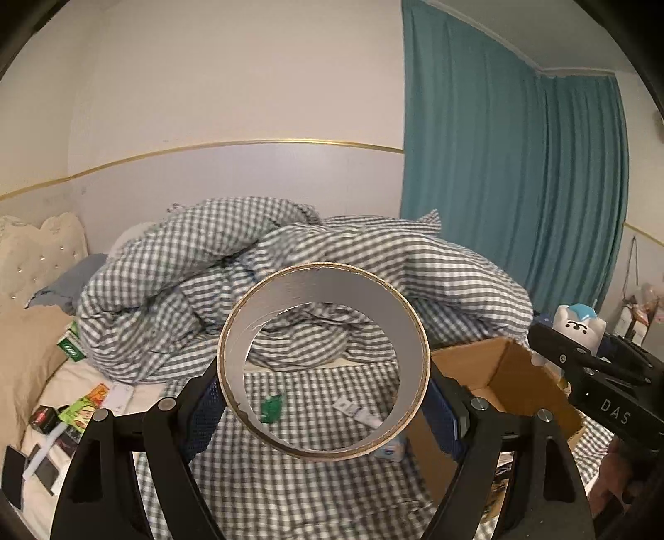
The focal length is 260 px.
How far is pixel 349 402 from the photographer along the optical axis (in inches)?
19.47

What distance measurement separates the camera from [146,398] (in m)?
0.445

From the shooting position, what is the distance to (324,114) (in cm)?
111.5

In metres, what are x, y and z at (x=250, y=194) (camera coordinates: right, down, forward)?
(-0.369, -0.464, 1.232)

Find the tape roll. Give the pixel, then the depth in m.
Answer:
[323,374], 0.572 m

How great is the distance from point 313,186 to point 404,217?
61.0cm

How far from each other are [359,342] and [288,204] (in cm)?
38.9

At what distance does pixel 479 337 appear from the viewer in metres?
0.495

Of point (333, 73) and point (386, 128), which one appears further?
point (386, 128)

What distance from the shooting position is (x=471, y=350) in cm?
43.4

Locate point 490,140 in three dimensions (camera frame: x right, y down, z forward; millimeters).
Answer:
(1238, -1064, 1362)

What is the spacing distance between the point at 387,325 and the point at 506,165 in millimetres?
2183

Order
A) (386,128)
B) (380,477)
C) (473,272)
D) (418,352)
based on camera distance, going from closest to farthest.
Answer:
(418,352), (380,477), (473,272), (386,128)

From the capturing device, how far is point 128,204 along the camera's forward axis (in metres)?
1.078

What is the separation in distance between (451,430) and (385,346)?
0.555 m

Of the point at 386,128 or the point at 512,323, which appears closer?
the point at 512,323

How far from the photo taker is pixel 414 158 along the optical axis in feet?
4.394

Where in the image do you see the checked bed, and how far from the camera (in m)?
(290, 477), 0.335 m

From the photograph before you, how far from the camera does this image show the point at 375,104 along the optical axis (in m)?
1.123
